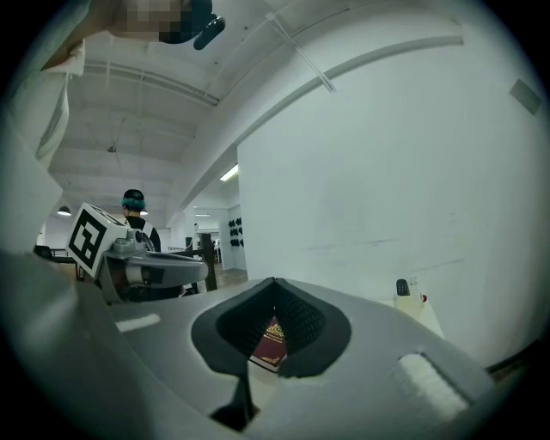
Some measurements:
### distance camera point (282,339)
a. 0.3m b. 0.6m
a

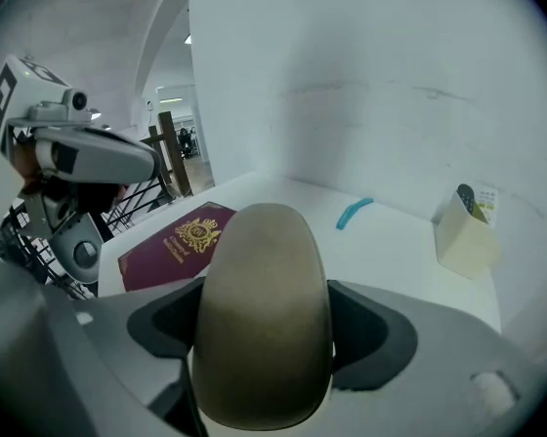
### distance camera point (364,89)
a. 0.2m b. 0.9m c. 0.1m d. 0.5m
a

